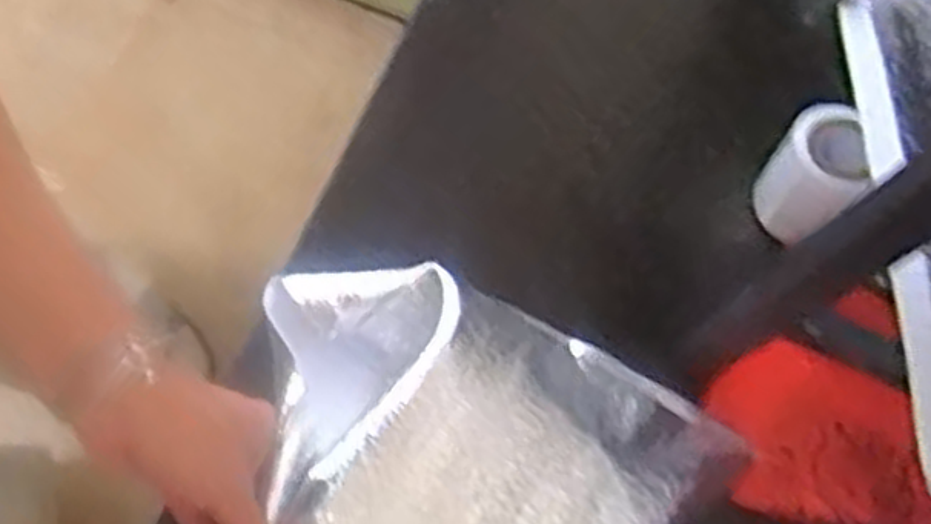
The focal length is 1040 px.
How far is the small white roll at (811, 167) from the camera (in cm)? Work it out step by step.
Edge pixels: (752, 213), (862, 133)
True span ≈ 7.2 cm
Apparent span = √((862 - 752)² + (213 - 133)²) = 136 px
Distance = focal length · true span / apparent span = 1040 · 7.2 / 136 = 55.1 cm
